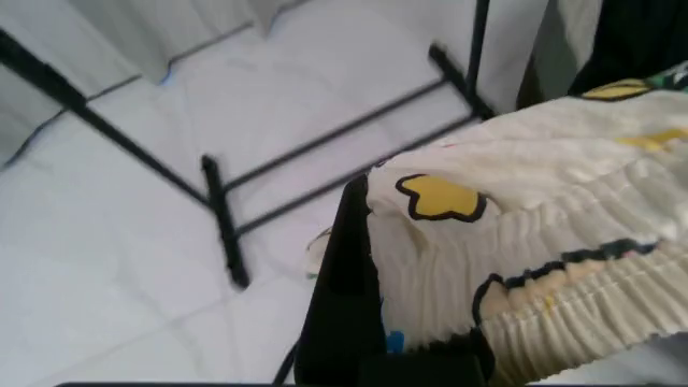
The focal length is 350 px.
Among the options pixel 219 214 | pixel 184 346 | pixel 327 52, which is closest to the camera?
pixel 184 346

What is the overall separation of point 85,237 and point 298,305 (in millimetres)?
669

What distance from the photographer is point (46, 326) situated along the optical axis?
0.873 m

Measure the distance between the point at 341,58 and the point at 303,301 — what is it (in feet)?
2.427

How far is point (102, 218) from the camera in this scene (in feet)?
3.261

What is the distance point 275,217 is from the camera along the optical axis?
88.1cm

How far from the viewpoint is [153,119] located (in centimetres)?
113.9

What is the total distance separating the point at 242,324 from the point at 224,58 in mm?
887

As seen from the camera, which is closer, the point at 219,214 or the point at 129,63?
the point at 219,214

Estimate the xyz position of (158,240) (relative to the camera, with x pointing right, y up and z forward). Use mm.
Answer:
(-485, -118, 924)

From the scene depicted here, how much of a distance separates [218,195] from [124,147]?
0.332 m

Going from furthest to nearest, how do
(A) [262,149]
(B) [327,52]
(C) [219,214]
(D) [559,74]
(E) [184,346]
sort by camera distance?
(B) [327,52], (A) [262,149], (C) [219,214], (E) [184,346], (D) [559,74]

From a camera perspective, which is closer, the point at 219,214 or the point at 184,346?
the point at 184,346

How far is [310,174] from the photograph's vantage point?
923 millimetres

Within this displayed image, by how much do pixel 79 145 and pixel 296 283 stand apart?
918 mm

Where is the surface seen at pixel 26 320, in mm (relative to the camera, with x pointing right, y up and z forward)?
(-809, -321, 891)

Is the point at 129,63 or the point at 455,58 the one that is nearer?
the point at 455,58

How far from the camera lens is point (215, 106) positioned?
43.63 inches

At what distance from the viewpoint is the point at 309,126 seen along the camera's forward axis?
39.32 inches

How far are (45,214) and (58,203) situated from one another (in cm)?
4.5

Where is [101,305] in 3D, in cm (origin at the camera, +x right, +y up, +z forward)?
(-60.1, -27.6, 86.9)

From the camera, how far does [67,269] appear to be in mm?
939

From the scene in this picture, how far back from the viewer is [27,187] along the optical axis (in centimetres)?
110.5
